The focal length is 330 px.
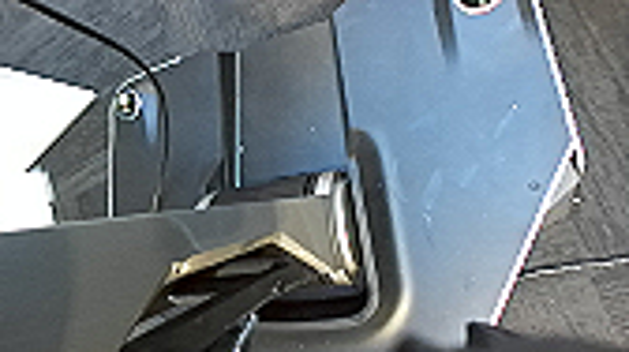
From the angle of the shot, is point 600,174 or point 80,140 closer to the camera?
point 600,174

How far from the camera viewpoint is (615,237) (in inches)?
22.57

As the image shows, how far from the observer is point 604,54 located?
0.602 meters

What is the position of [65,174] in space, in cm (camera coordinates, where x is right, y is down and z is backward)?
(-75.1, -1.5, -101.6)

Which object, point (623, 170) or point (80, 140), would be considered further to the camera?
point (80, 140)

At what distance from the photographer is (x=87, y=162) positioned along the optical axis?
98.5cm

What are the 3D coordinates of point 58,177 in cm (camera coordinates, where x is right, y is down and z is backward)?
(-78.3, -0.3, -102.7)

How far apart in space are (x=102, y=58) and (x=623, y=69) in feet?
4.162

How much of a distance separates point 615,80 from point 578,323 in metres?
0.449

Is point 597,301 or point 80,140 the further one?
point 80,140

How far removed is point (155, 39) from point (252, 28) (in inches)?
12.24

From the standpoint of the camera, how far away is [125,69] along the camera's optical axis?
95.4 cm

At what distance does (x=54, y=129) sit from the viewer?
103.4 centimetres

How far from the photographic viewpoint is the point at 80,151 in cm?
99.6

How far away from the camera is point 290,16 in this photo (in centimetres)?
78.4

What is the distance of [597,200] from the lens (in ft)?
1.932

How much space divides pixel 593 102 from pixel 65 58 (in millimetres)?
1402

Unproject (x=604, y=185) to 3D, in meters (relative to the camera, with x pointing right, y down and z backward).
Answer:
(0.544, 0.012, -0.589)

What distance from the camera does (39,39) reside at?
108.2 centimetres

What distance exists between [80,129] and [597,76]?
129.7 cm

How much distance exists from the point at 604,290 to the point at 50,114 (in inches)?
56.89
